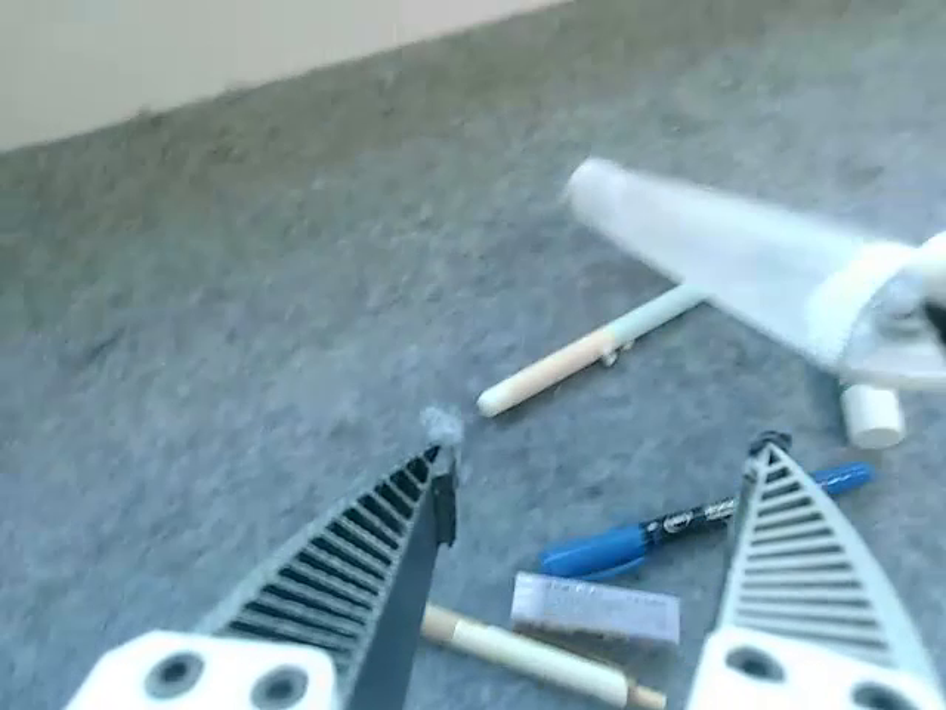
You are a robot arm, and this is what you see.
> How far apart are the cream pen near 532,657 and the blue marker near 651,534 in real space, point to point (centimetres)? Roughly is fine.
7
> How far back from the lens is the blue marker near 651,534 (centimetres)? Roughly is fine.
26
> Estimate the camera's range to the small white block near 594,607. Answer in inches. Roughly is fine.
10
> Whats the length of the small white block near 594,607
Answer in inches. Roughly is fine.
2
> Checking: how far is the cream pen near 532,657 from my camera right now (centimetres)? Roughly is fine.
24
